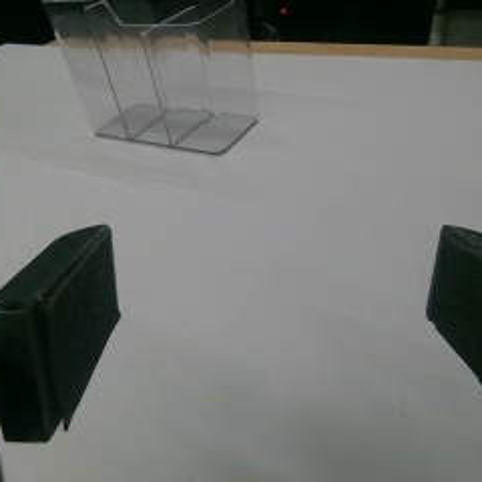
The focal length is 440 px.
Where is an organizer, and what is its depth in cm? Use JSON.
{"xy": [157, 55], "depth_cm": 26.7}
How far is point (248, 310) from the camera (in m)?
0.194
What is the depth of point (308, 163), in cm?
27.7
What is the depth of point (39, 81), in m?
0.481
